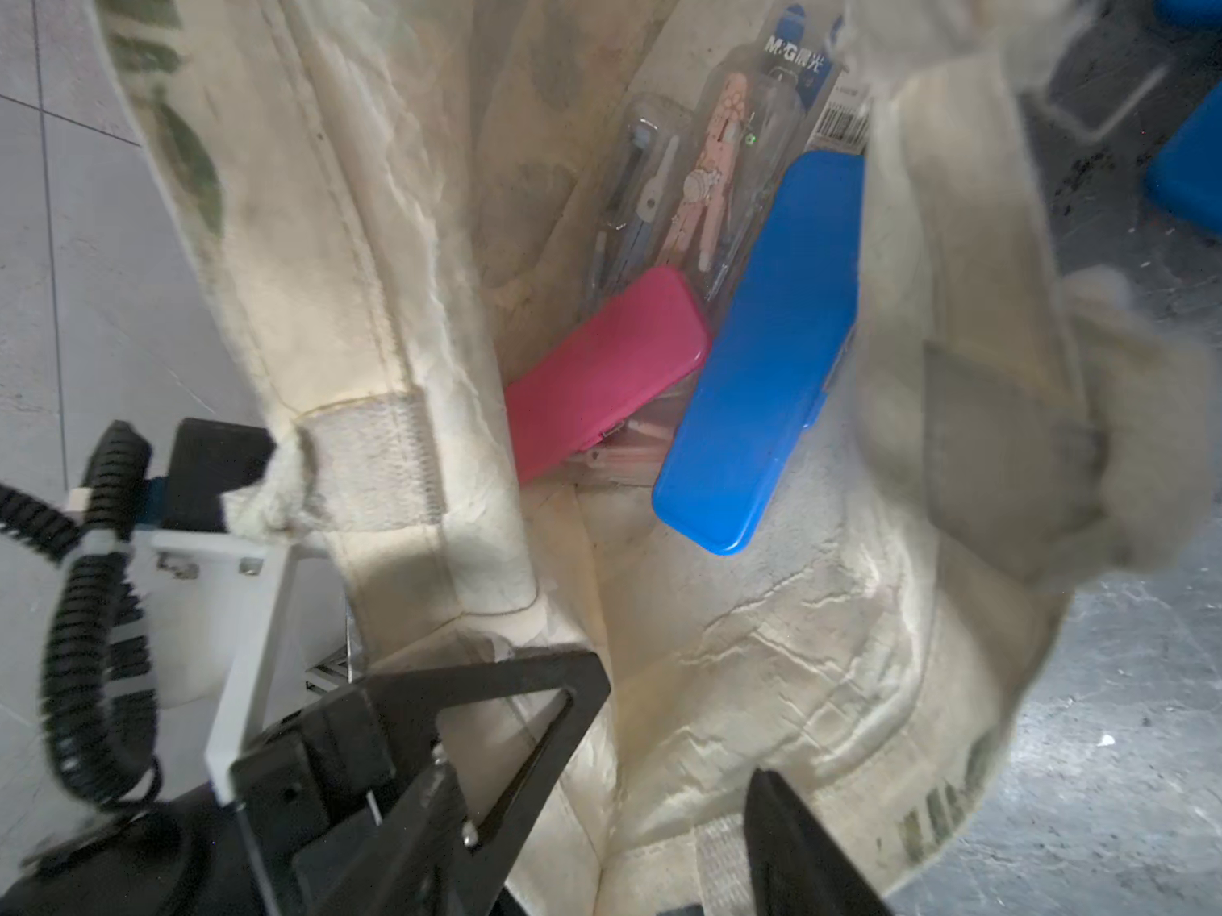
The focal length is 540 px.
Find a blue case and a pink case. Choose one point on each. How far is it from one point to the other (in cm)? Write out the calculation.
Blue case: at (790, 320), depth ~ 21.9 cm
Pink case: at (633, 351), depth ~ 26.8 cm
Gap in the image plane ~ 6.1 cm
Depth gap = 26.8 - 21.9 = 4.9 cm
Straight-line distance = sqrt(gap in the image plane**2 + depth gap**2) = sqrt(6.1**2 + 4.9**2) = 7.8 cm
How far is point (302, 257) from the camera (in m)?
0.11
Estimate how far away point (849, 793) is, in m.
0.16
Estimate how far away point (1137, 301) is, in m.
0.21
